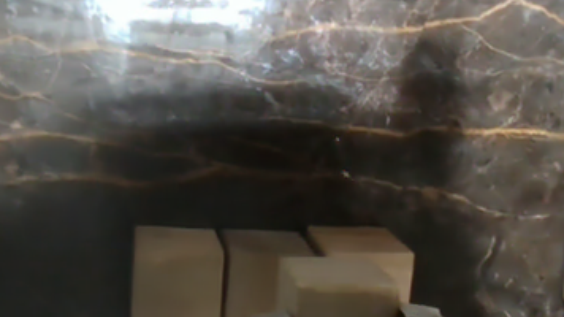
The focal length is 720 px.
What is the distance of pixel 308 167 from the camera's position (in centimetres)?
26.8

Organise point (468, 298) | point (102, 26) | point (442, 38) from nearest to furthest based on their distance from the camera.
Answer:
1. point (102, 26)
2. point (442, 38)
3. point (468, 298)

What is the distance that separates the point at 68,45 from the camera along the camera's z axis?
0.245 m

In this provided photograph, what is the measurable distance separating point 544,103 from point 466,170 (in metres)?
0.038

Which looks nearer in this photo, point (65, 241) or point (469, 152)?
point (65, 241)

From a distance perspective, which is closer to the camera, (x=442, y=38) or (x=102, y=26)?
(x=102, y=26)

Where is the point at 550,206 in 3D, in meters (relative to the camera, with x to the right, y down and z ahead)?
(0.103, 0.019, 0.289)

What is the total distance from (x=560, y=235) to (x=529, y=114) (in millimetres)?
50

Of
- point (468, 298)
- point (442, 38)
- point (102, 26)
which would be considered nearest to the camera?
point (102, 26)

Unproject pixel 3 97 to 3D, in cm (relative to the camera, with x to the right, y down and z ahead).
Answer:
(-9.7, -2.1, 24.3)

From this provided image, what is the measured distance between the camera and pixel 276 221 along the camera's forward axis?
270 mm

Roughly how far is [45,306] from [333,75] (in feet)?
0.447

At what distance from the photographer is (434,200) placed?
0.280m

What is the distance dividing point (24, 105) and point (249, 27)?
3.31 inches

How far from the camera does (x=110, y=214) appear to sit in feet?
0.846

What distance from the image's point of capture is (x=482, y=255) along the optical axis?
11.32 inches

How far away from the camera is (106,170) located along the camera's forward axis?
25.5 cm

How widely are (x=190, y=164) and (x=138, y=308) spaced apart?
0.056 metres

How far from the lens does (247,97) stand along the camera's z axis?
0.260 m

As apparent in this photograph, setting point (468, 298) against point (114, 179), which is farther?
point (468, 298)

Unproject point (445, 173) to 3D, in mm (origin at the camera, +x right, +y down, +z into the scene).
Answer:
(62, 6, 279)

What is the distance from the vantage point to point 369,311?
0.186 m
